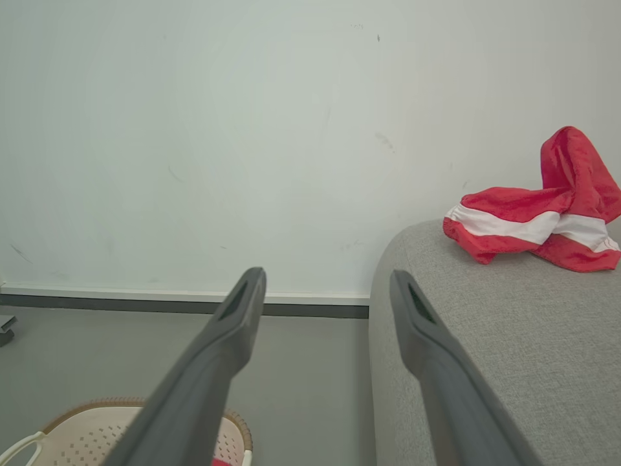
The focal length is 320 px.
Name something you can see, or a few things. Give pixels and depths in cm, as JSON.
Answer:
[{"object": "seat", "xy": [565, 350], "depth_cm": 23.5}]

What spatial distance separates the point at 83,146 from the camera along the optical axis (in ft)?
2.236

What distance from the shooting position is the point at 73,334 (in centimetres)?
81.8

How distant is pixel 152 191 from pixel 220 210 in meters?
0.149

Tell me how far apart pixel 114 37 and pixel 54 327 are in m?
0.724

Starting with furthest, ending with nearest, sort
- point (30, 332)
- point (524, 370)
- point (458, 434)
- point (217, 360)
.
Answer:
point (30, 332) > point (524, 370) > point (217, 360) > point (458, 434)

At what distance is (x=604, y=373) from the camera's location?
209mm

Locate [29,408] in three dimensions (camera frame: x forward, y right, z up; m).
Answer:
(0.629, -0.572, -0.356)

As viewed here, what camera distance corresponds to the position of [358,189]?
2.133 ft

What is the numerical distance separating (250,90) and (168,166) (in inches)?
9.13

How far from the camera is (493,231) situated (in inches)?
13.97

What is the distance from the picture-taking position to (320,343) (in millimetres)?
727

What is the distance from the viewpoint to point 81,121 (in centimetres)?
65.9

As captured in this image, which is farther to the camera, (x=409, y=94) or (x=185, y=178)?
(x=185, y=178)

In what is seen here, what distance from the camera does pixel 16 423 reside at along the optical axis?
1.976 ft

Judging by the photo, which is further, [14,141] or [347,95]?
[14,141]

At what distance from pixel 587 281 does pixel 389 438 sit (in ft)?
0.843

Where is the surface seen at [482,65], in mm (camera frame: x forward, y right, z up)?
(529, 288, 282)
